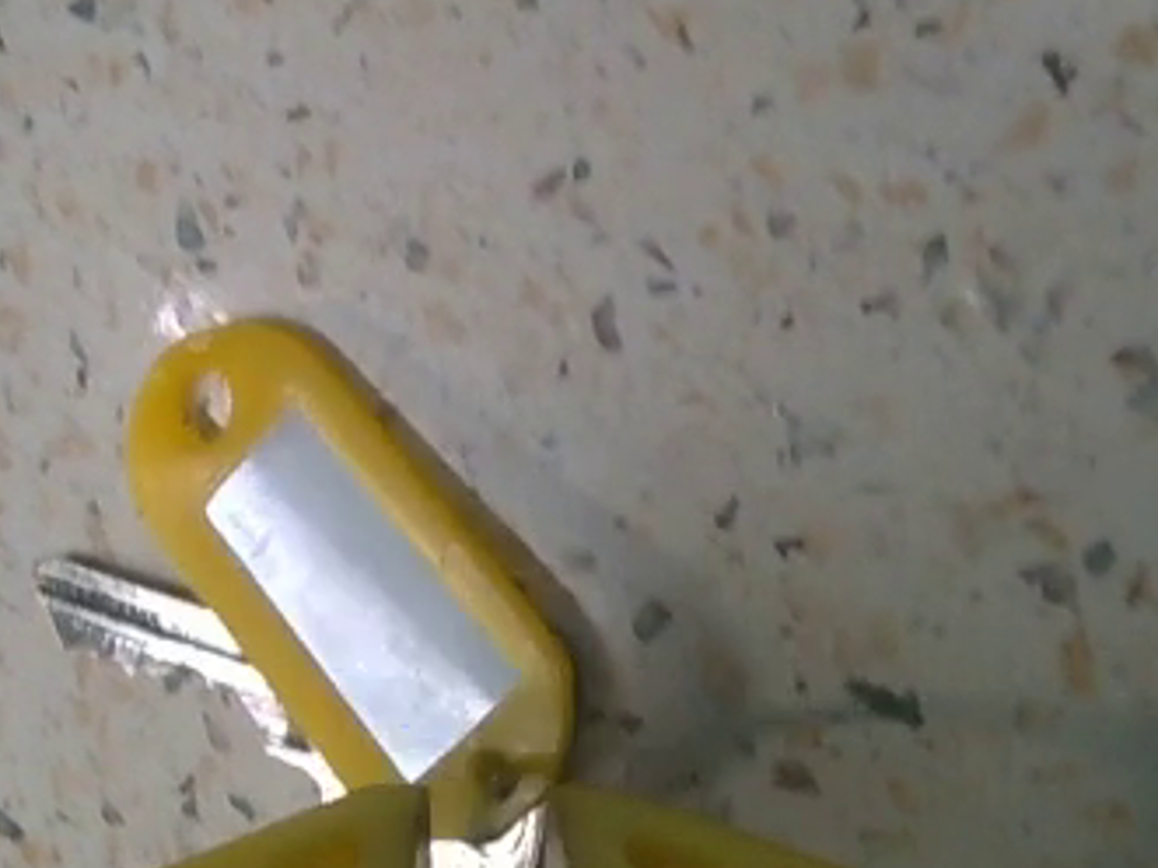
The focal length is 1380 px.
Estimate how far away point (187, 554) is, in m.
0.119
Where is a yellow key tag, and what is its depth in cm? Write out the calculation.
Pixel: (299, 509)
Opposite edges: (176, 344), (528, 806)
Span in the image = √((528 − 176)² + (806 − 344)²) = 581 px
Real span ≈ 4.9 cm
Depth = focal length × real span / span in the image = 1380 × 4.9 / 581 = 11.6 cm
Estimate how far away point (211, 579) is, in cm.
11.8
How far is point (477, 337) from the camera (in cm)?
10.9
